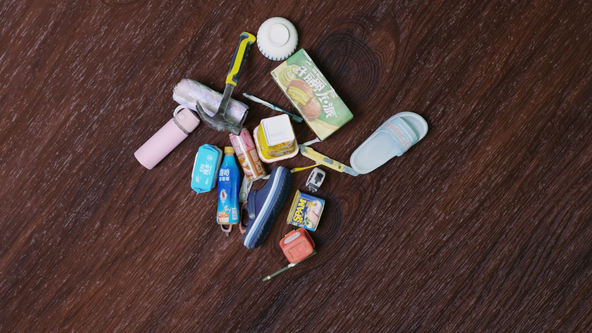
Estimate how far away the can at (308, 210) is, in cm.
122.8
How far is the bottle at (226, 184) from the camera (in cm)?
120.1
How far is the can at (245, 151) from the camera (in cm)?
119.5
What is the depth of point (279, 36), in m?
1.134
